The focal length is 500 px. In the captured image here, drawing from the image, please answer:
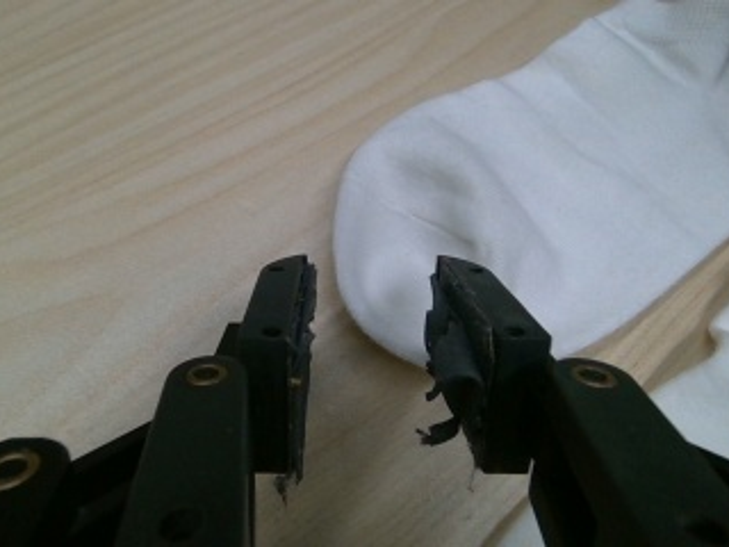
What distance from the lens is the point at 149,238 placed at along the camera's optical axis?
0.123 meters

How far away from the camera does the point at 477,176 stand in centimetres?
12.7

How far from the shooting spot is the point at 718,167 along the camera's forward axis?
16.4 centimetres

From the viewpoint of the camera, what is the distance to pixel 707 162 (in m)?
0.164

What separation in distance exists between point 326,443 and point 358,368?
0.72 inches

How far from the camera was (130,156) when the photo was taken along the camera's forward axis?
0.440 feet

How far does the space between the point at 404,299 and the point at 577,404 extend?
0.152ft

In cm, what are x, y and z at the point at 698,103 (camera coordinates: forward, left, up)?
(17.7, -11.4, 5.8)

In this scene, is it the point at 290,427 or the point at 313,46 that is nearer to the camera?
the point at 290,427

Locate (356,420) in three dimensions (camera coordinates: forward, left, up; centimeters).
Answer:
(11.1, 0.2, -3.3)

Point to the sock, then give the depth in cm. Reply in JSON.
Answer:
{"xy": [577, 172], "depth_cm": 15.5}

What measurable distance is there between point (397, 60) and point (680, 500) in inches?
5.93

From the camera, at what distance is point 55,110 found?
13.7cm

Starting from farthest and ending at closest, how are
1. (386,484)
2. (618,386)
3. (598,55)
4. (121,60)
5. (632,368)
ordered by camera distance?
(598,55), (121,60), (632,368), (386,484), (618,386)

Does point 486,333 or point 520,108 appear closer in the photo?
point 486,333

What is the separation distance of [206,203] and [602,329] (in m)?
0.108

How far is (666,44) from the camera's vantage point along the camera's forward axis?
190 millimetres

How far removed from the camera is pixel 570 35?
0.608 ft
